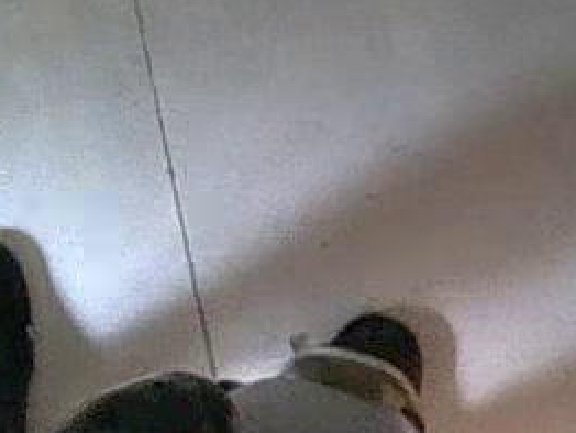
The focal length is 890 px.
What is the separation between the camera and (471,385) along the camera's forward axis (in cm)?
61.4

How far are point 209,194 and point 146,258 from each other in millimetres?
61

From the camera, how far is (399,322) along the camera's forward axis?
616 mm

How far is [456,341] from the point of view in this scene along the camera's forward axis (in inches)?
24.15

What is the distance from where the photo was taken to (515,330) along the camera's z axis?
0.610 m

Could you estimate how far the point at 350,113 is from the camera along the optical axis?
2.025 feet

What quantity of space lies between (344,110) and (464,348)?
0.183m

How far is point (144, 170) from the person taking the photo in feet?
2.062

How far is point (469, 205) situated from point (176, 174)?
0.652 ft

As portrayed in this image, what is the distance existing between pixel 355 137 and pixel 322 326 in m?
0.131

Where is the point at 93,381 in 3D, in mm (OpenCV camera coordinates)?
(-131, 114, 630)

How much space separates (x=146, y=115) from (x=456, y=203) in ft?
0.707

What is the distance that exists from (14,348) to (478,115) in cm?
34.6

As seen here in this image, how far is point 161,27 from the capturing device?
2.053 feet

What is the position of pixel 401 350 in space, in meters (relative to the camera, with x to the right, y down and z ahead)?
(0.075, 0.089, 0.587)

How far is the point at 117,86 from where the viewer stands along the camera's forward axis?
2.066ft

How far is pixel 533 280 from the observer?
1.992 feet

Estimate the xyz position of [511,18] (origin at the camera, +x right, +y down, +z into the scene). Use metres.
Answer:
(0.151, -0.133, 0.604)
